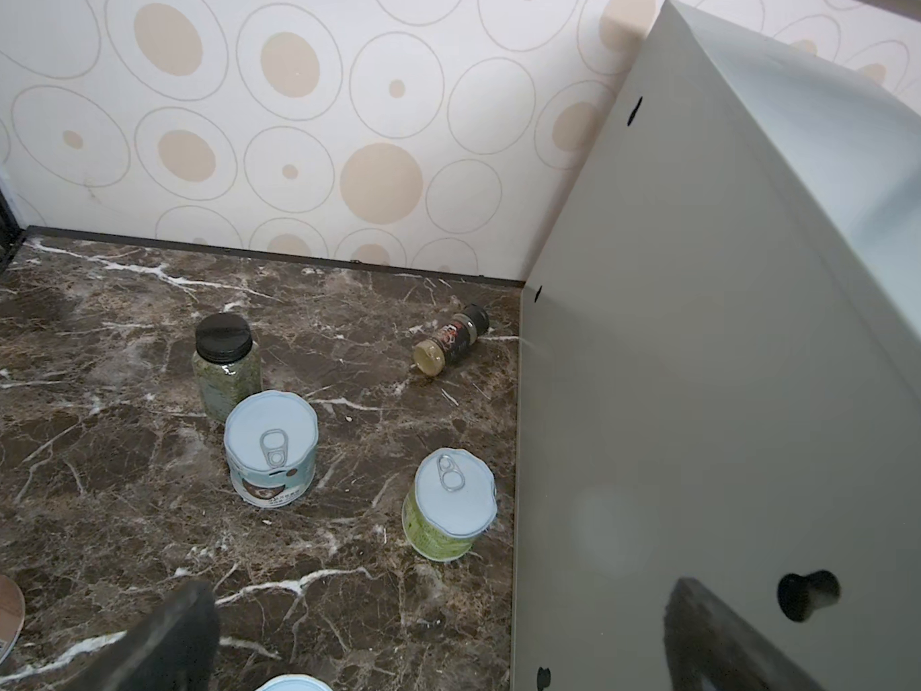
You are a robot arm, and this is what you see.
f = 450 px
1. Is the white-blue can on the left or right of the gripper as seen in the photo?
left
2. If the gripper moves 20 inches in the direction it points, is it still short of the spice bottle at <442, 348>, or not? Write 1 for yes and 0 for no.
0
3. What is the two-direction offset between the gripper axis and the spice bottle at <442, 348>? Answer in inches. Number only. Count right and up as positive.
[0.4, -5.6]
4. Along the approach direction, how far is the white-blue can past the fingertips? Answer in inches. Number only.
10.0
